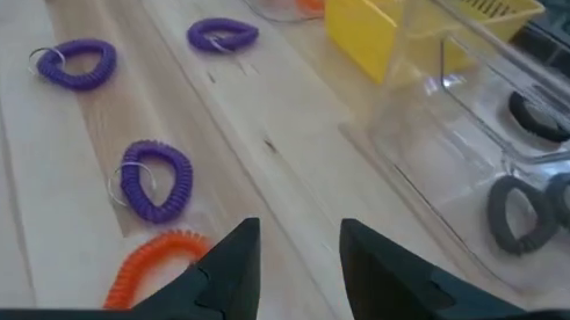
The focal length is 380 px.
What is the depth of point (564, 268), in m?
0.21
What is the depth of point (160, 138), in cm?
23.5
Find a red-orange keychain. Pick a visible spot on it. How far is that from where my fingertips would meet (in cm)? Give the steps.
Where the fingertips would meet: pixel (301, 231), depth: about 10.9 cm
Red-orange keychain: pixel (146, 264), depth: about 17.9 cm
Forward = object depth - fingertip depth = 17.9 - 10.9 = 7.0 cm
Right of the fingertips: about -6.7 cm
Down from the fingertips: about 2.8 cm
Distance = sqrt(forward^2 + right^2 + down^2) = sqrt(7.0^2 + (-6.7)^2 + 2.8^2) = 10.1 cm
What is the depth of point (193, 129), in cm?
24.3
